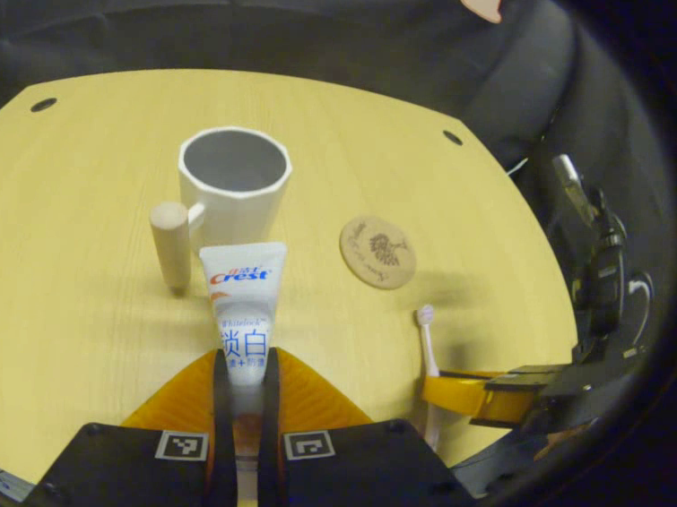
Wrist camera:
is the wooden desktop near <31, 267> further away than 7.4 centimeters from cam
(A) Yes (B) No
(A)
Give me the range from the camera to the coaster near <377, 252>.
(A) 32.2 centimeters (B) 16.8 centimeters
(A)
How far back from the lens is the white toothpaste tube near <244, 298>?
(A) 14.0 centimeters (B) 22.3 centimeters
(A)
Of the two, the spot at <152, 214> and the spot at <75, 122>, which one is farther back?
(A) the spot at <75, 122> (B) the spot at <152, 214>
(A)
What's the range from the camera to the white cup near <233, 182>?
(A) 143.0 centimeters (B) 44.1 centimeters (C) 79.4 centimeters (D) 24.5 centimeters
(D)
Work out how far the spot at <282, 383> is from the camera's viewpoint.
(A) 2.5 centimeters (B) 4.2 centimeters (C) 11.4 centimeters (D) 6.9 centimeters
(C)
